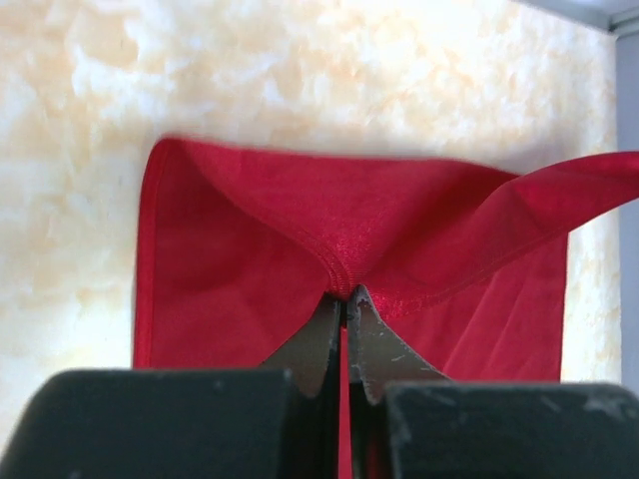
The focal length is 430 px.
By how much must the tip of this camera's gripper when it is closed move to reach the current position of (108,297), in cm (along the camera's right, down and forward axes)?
(-10.8, 0.8, 5.9)

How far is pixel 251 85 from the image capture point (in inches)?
9.68

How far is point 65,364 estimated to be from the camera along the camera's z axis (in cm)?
19.8

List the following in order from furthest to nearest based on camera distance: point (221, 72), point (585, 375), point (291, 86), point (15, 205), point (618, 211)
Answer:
1. point (618, 211)
2. point (585, 375)
3. point (291, 86)
4. point (221, 72)
5. point (15, 205)

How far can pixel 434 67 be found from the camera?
339mm

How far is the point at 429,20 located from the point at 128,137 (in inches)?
9.79

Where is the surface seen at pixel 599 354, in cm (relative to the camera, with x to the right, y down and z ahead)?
(38.6, 15.9, 56.7)

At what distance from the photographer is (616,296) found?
596 millimetres

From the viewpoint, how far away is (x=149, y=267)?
0.217 meters

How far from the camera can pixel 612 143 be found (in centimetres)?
56.3

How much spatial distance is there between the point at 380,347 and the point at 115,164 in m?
0.170

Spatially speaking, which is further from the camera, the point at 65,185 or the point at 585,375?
the point at 585,375

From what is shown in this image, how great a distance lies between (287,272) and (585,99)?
471mm

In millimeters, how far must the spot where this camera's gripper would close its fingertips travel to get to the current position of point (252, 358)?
119

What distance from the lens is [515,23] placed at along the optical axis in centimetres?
40.7

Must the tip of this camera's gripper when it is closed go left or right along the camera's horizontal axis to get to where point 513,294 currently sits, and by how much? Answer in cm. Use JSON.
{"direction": "right", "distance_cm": 18.6}

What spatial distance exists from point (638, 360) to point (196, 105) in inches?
29.41

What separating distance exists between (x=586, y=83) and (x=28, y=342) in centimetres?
60.5

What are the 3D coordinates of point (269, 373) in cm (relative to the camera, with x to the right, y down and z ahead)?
(-0.4, 1.0, 3.4)

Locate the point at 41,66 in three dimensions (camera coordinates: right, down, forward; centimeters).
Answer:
(-11.8, -7.4, 18.9)

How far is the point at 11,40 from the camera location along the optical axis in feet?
0.600

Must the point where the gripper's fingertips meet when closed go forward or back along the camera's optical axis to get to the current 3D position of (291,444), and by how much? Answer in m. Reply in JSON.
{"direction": "back", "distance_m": 0.113}

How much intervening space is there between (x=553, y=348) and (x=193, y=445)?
53.4 centimetres

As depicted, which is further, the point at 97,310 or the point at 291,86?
the point at 291,86

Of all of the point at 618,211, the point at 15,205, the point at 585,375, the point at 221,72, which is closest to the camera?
the point at 15,205

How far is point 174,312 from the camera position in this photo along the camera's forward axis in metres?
0.225

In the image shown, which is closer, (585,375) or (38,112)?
(38,112)
